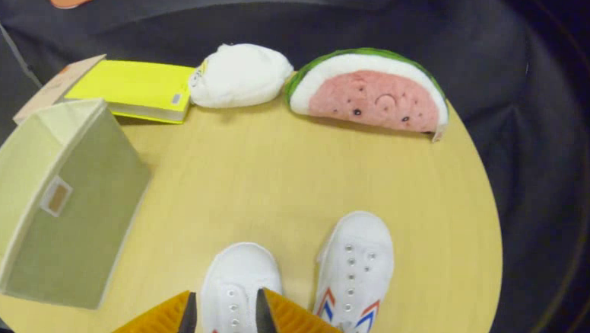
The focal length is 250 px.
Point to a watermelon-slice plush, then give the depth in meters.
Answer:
[370,94], 0.362 meters

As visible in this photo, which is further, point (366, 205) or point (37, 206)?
point (366, 205)

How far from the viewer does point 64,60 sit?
0.476 m

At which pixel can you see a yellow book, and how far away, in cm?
[134, 89], 38.3 cm

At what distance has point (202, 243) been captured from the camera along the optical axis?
0.266 m

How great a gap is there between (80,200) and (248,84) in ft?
1.036

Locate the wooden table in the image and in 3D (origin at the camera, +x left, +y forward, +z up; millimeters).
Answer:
(267, 179), at (38, 338, -20)

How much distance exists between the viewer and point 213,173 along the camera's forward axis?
336mm

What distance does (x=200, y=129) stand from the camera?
0.393 m

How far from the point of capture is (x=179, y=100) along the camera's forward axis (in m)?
0.398

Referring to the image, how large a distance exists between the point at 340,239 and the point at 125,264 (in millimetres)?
266

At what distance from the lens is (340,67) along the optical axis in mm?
348

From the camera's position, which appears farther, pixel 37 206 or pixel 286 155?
pixel 286 155

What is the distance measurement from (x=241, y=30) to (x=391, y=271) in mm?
657

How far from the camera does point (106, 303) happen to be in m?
0.188

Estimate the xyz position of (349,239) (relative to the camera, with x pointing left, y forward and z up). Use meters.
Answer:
(-0.061, 0.245, -0.085)

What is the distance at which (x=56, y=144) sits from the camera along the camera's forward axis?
0.273 m

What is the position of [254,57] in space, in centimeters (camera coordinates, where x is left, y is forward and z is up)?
(5.6, 38.1, 21.7)

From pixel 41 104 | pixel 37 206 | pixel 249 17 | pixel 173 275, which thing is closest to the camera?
pixel 37 206

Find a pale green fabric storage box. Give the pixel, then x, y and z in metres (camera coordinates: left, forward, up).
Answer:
[57, 210], at (0.234, 0.154, -0.045)

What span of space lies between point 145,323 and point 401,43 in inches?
30.09

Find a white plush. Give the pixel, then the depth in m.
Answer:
(240, 75), 0.373 m
